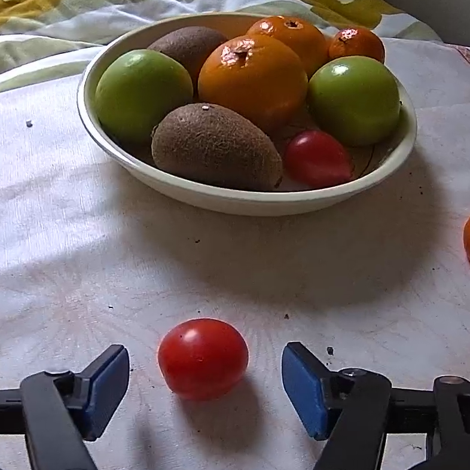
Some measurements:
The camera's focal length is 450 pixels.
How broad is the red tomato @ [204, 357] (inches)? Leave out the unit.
1.2
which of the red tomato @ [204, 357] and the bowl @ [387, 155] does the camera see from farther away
bowl
